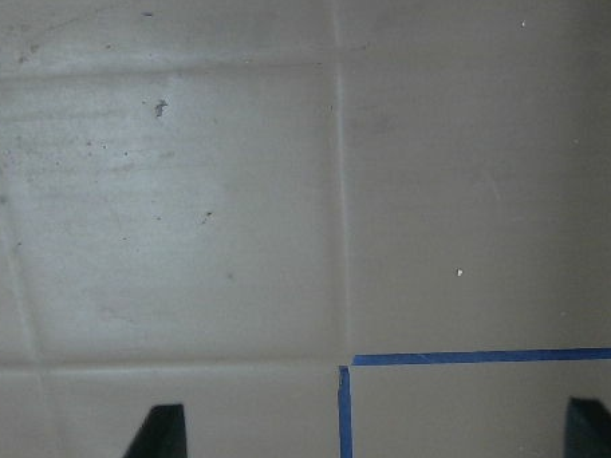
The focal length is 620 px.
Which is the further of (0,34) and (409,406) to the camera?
(409,406)

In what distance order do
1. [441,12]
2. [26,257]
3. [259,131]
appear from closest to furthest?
[441,12]
[259,131]
[26,257]

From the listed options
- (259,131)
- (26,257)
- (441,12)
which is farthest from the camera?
(26,257)

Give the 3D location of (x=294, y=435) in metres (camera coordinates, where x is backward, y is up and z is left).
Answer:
(-0.532, -0.173, 0.009)

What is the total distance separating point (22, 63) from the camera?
16.55 inches

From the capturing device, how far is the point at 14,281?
488 millimetres

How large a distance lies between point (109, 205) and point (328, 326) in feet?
0.617

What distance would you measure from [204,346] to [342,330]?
111 mm

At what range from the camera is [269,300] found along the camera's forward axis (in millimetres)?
480

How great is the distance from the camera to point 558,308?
46.8cm

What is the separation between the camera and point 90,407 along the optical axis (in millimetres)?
533

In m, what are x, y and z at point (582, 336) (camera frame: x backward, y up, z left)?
(-0.477, -0.083, -0.214)

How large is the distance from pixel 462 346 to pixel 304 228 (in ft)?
0.513

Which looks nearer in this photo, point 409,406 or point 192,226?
point 192,226

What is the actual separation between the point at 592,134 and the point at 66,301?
40.8 cm

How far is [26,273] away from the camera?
48.5 cm

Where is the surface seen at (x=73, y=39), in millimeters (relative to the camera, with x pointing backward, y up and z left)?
(-411, 126, 155)

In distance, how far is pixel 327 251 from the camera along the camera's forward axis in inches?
18.10

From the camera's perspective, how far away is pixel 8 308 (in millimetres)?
499

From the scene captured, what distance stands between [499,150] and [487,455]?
0.268 metres

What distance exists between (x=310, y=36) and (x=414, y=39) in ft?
0.223

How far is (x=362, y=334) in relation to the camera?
0.487m
